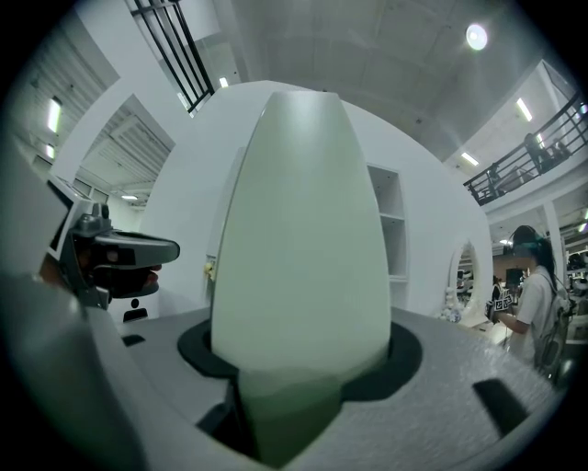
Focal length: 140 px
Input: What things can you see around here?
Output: I can see a tall pale green tapered piece, a grey gripper-like device, white shelves, an oval mirror-like shape, dark railings, ceiling lights and a person.
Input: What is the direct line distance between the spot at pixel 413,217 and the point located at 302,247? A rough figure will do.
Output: 1245 millimetres
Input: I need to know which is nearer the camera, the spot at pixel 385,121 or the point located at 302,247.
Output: The point located at 302,247
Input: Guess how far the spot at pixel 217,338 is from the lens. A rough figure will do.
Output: 42 millimetres
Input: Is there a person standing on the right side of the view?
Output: Yes, someone in a light-coloured top is standing on the right.
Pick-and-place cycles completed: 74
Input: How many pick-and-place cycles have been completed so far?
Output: So far, 74 pick-and-place cycles have been completed.
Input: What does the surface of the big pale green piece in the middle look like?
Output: It looks smooth and plain, with no pattern on it.
